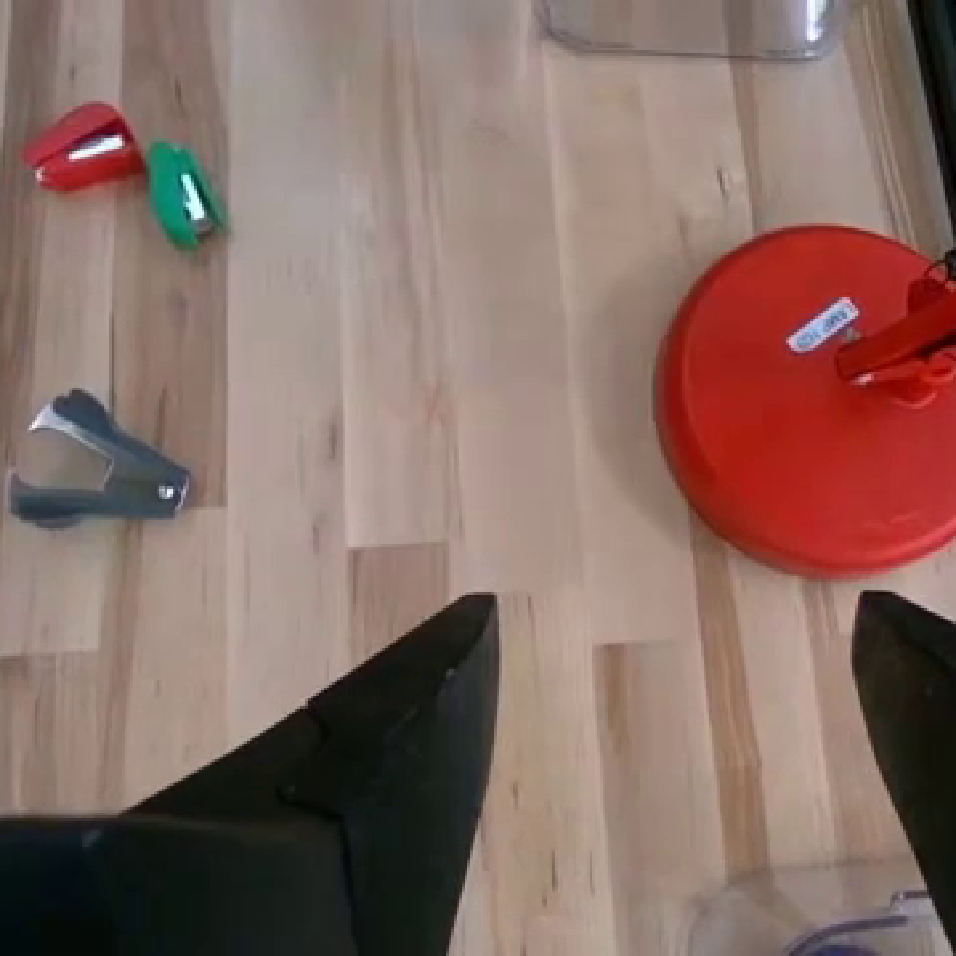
### Relative to the hand, does the grey staple remover at 150,484 fall on the left or right?
left

### How far must I push the gripper forward so the fingertips line up with the grey staple remover at 150,484, in meters? Leave out the unit.
0.193

